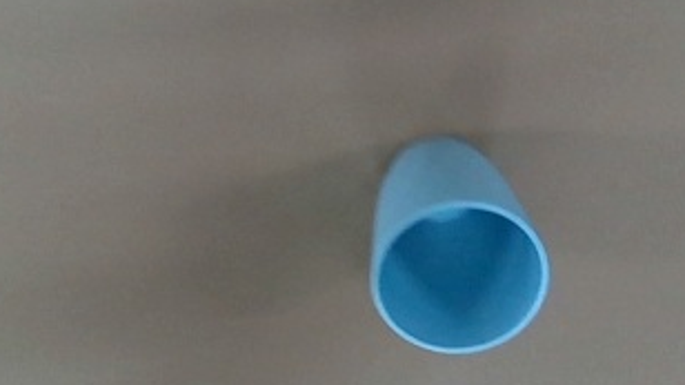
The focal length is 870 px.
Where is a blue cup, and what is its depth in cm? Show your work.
Position in the image: (457, 250)
Endpoints: (460, 141), (460, 352)
Size in the image = 352 - 141 = 211 px
Actual size ≈ 10.9 cm
Distance = focal length * actual size / size in the image = 870 * 10.9 / 211 = 44.9 cm
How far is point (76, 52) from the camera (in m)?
0.431
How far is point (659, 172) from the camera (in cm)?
47.5
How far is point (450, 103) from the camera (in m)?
0.451
